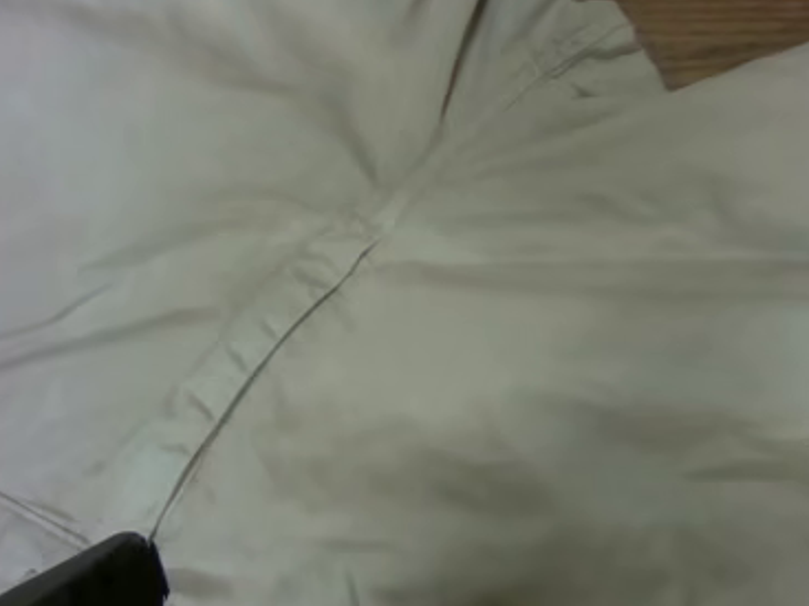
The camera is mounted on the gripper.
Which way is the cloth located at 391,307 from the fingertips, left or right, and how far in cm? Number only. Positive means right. -4.0
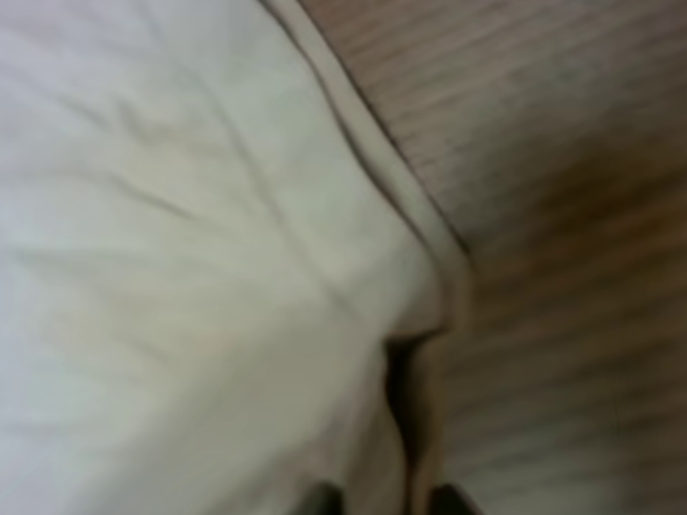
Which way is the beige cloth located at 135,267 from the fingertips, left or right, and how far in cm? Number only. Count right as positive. -7.7
